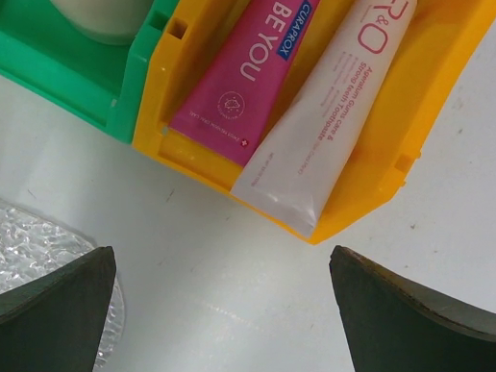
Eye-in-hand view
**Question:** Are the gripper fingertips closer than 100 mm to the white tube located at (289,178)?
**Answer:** yes

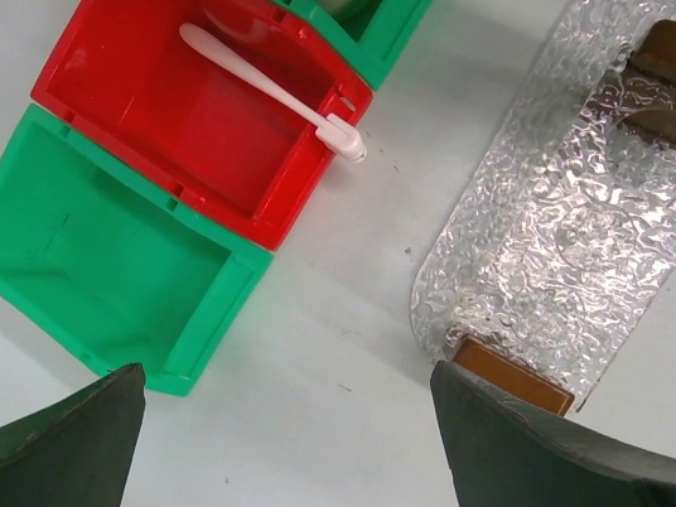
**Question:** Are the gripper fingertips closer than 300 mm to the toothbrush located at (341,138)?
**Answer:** yes

